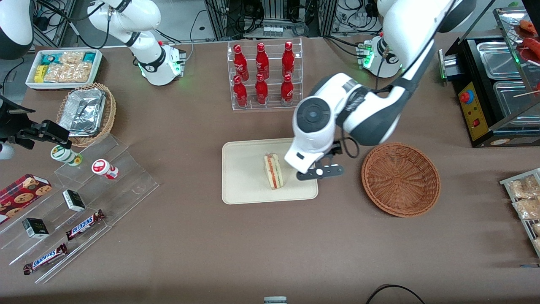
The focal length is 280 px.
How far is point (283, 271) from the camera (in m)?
0.979
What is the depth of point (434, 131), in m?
1.151
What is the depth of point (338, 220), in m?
1.036
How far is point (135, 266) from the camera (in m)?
1.004
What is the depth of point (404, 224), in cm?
101.8
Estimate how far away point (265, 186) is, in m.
1.093
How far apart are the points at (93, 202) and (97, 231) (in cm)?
12.5
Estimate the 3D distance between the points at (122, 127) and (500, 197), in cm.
156.9
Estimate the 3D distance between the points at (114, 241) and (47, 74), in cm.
86.2
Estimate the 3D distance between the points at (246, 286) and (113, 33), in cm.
103.5
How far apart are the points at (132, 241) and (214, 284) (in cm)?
35.5
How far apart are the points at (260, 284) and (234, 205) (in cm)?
29.4
